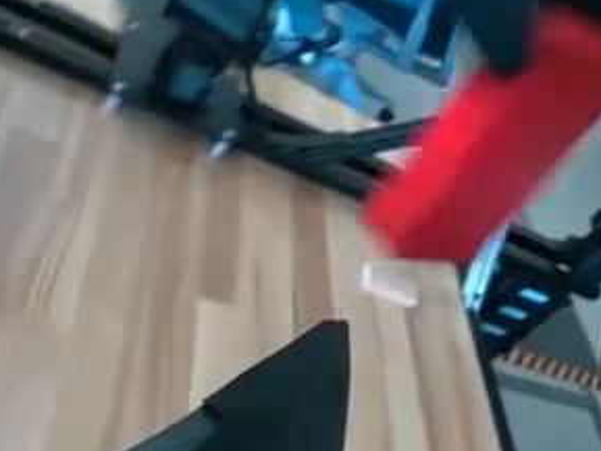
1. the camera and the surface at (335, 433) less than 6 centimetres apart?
no
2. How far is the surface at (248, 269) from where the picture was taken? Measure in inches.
24.5
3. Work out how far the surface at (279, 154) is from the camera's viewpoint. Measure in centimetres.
73.9
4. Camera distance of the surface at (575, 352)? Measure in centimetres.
243.8
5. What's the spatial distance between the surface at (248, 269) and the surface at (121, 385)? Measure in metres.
0.170
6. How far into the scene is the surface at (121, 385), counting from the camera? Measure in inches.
19.2
